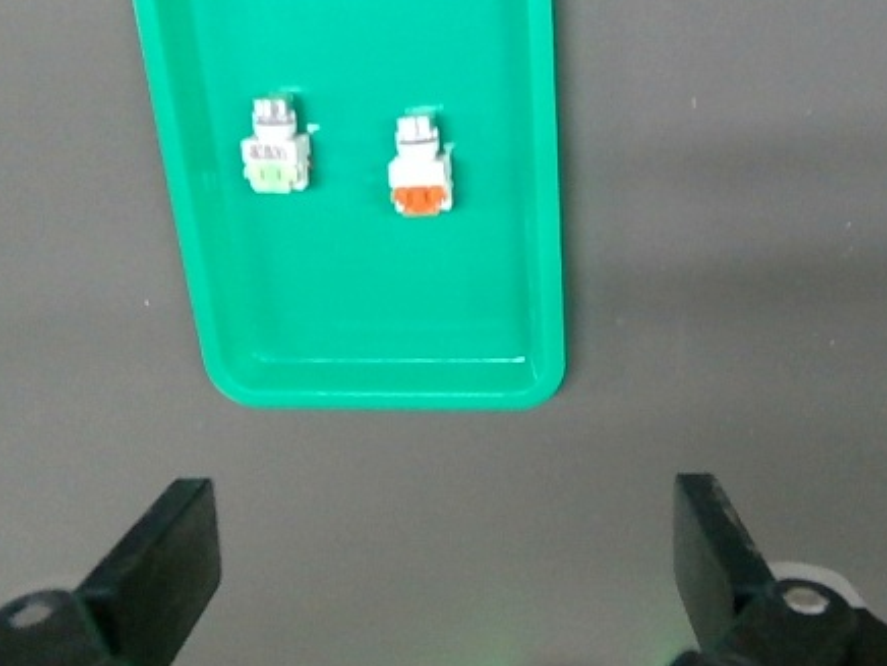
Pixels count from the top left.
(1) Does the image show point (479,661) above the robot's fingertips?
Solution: No.
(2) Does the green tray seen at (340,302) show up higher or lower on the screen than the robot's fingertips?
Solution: In the shot, the green tray seen at (340,302) appears higher than the robot's fingertips.
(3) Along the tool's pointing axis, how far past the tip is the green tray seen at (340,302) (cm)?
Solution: Roughly 41.5 centimetres ahead of the tips.
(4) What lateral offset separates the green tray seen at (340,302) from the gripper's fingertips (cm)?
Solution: Best guess: 10.6 centimetres to the left.
